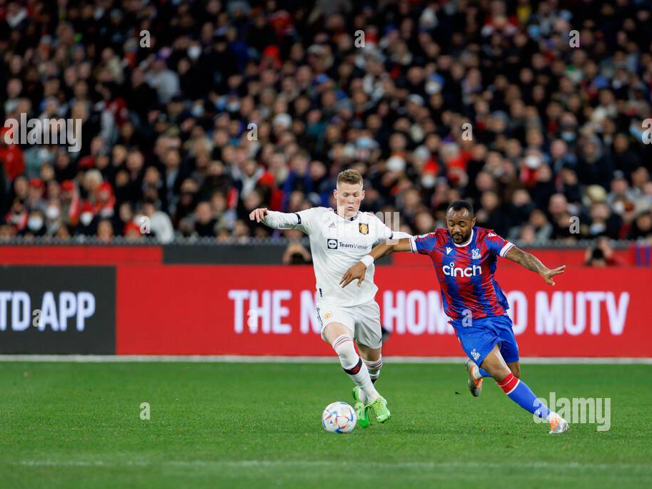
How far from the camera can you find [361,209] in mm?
18781

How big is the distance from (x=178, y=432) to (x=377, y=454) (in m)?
1.97

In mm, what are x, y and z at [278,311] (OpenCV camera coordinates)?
(-667, 950, 18171)

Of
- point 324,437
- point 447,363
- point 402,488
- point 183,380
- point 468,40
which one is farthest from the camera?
point 468,40

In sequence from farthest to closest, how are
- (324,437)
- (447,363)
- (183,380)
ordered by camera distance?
(447,363) → (183,380) → (324,437)

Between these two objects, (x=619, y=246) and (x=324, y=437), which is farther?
(x=619, y=246)

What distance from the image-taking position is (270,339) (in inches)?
718

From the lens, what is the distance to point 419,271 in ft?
59.4

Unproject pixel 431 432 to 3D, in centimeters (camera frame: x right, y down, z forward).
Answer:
(85, 150, 1025)

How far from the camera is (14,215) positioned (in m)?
19.4

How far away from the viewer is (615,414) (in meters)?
11.7

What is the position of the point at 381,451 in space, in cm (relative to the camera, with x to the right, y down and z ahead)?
(40, 147, 911)

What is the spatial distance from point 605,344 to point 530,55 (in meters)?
5.92

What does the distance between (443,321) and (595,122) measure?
15.2ft

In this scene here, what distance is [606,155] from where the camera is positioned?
64.1 ft

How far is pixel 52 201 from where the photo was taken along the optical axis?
64.7 ft

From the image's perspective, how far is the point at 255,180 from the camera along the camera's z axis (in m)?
19.4

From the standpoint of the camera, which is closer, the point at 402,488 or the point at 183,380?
the point at 402,488

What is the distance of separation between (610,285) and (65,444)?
10487mm

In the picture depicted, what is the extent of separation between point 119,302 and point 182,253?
1230 millimetres

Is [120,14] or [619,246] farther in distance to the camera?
[120,14]

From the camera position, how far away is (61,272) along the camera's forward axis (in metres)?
18.1

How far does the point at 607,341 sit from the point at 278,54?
8152mm
